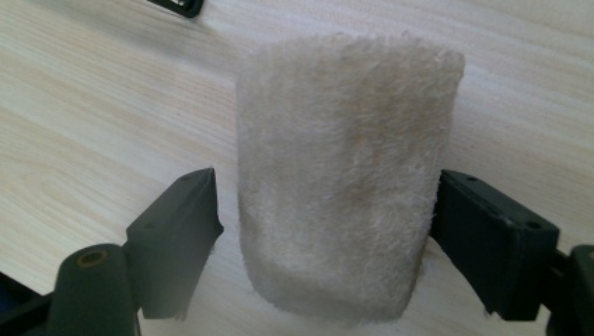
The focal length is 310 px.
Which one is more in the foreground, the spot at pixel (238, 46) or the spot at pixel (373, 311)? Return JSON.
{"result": "spot at pixel (373, 311)"}
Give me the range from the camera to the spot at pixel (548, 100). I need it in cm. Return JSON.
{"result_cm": 11.3}
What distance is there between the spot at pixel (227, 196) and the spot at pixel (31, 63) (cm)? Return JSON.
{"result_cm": 12.8}
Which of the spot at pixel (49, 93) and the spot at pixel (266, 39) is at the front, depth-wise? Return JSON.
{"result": "spot at pixel (266, 39)"}
